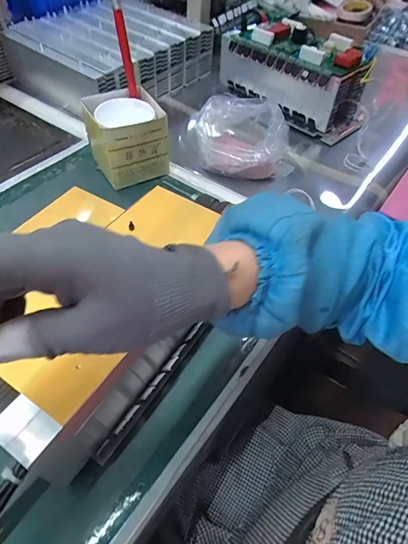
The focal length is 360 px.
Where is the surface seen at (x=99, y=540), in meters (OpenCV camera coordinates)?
(-0.089, 0.230, 0.309)

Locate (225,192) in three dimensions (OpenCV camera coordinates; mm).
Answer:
(37, -135, 614)

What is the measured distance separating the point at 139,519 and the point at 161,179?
1.588 ft

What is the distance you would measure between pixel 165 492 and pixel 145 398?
8.7 centimetres

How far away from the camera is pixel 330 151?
2.402 feet

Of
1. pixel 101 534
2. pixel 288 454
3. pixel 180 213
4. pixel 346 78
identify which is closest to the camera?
pixel 101 534

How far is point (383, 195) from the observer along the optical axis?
62.5cm

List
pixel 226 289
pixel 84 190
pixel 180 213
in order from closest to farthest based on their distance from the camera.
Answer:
pixel 226 289 → pixel 180 213 → pixel 84 190

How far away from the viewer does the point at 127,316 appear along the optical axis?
7.08 inches

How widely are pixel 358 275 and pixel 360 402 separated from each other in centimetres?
77.4

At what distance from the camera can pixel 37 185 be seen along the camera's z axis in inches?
23.94

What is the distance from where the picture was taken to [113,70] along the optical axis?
2.246 feet

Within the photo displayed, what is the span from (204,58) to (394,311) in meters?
0.82

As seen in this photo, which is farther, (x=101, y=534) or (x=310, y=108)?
(x=310, y=108)

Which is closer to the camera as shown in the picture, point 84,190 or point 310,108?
point 84,190

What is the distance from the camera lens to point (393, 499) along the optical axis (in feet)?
0.83

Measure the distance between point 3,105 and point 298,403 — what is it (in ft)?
3.40

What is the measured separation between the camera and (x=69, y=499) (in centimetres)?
33.5

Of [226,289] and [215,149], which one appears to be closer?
[226,289]

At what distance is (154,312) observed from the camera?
0.611 feet

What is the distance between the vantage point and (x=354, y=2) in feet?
4.31

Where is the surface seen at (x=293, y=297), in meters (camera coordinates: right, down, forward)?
(0.058, 0.016, 0.234)

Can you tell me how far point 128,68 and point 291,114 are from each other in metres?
0.34
